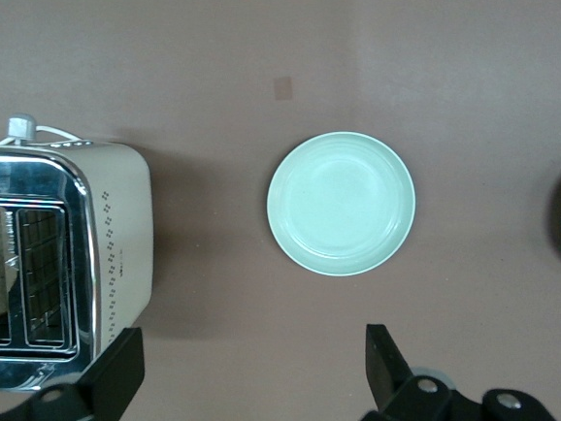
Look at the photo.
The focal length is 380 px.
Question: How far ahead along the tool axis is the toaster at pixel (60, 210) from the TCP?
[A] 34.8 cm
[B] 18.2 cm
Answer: [B]

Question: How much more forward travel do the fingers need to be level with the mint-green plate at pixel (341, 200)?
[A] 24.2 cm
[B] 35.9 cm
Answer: [B]

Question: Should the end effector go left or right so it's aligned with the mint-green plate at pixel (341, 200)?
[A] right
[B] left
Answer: [A]

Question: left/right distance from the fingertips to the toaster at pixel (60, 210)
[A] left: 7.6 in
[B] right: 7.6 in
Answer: [A]

